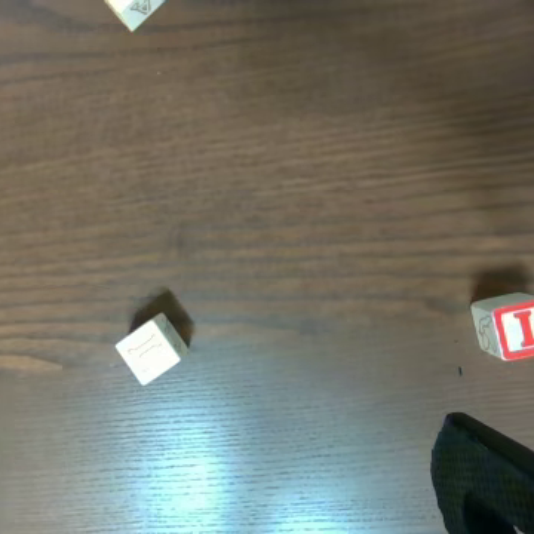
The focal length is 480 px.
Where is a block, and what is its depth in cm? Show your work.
Position in the image: (512, 318)
Endpoints: (507, 294), (521, 358)
Span in the image = sqrt((521 - 507)^2 + (358 - 294)^2) = 66 px
Physical span ≈ 3.7 cm
Distance = focal length * physical span / span in the image = 480 * 3.7 / 66 = 26.9 cm
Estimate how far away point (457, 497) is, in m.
0.086
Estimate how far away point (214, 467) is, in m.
0.320
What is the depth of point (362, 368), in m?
0.305
